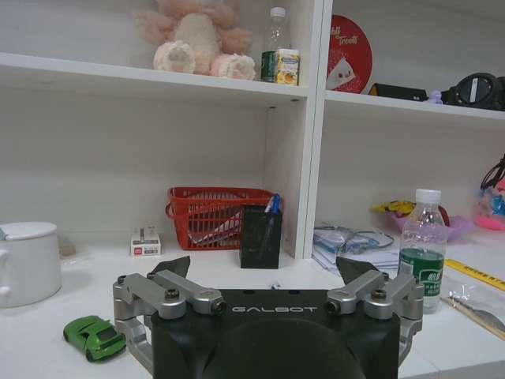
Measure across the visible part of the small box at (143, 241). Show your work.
Actual size ≈ 5.7 cm
Opposite edges: (131, 241), (159, 241)
Size in the image = 159 - 131 = 28 px
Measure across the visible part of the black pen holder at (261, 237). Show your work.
Actual size ≈ 7.0 cm
Opposite edges: (242, 236), (280, 239)
Size in the image = √((280 - 242)² + (239 - 236)²) = 38 px
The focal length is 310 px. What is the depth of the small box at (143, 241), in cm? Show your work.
Distance = focal length × actual size / size in the image = 310 × 5.7 / 28 = 63.1 cm
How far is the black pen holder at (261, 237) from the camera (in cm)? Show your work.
Distance = focal length × actual size / size in the image = 310 × 7.0 / 38 = 57.1 cm
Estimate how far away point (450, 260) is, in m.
0.661
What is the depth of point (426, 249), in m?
0.429
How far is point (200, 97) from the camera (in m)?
0.662
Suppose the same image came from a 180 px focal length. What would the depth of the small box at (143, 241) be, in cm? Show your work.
Distance = focal length × actual size / size in the image = 180 × 5.7 / 28 = 36.6 cm
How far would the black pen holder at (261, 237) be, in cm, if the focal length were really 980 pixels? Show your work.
Distance = focal length × actual size / size in the image = 980 × 7.0 / 38 = 180.5 cm
